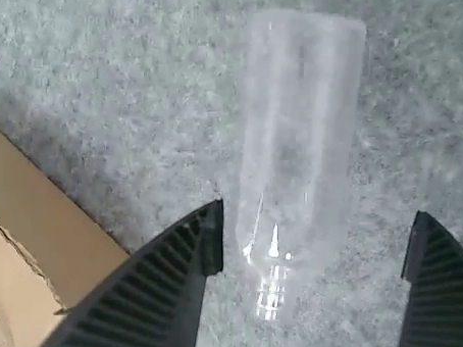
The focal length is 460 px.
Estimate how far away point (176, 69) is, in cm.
23.0
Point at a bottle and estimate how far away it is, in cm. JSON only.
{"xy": [305, 59], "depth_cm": 19.7}
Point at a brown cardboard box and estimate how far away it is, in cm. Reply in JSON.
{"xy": [29, 255], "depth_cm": 20.8}
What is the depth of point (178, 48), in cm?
22.9
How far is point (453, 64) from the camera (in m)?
0.169
